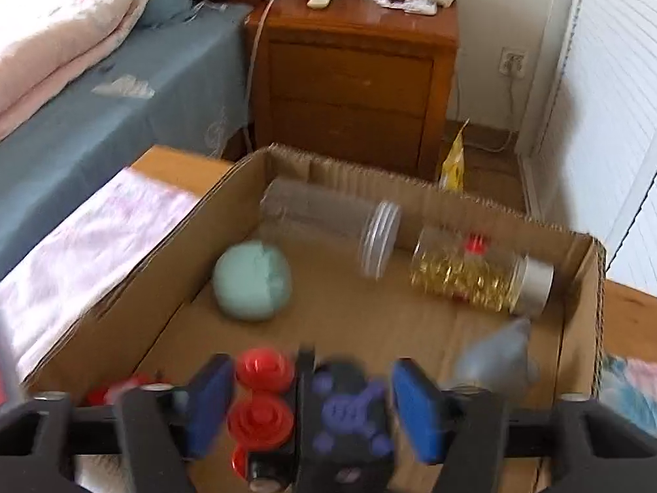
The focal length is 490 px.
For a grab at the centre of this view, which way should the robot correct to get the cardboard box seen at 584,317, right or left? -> Right.
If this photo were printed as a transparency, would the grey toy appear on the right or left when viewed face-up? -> Right.
